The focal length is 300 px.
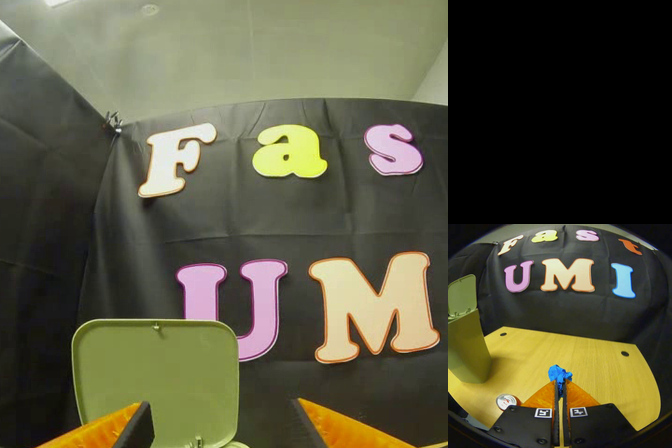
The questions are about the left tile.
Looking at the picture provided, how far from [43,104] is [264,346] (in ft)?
3.26

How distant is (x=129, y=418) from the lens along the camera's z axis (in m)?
0.10

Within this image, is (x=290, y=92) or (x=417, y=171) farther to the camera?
(x=290, y=92)

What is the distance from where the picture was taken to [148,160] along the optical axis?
100.9cm

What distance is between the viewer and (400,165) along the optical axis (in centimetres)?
78.6

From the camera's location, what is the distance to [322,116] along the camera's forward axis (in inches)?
36.84

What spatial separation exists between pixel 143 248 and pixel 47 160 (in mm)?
424

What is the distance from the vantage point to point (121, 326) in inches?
11.34

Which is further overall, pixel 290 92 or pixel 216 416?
pixel 290 92

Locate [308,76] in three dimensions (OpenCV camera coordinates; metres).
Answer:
(0.558, -1.172, 1.728)

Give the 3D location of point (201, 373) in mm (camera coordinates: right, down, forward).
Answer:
(-26, 191, 295)

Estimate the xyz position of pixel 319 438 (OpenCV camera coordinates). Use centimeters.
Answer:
(3.9, 9.3, 8.2)

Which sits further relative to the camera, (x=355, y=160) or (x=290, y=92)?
(x=290, y=92)

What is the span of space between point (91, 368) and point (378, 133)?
1.03m

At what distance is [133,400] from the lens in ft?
0.86

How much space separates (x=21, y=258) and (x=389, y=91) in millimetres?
2425

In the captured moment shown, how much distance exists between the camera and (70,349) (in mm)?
719

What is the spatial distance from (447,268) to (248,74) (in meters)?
1.67

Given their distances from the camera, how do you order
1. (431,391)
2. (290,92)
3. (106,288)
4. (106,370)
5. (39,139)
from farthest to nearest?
(290,92), (106,288), (39,139), (431,391), (106,370)

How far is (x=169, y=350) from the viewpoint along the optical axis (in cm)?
29.4

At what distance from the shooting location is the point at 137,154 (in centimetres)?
103.4

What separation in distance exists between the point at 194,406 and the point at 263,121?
0.97 meters

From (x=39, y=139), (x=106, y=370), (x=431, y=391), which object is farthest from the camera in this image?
(x=39, y=139)
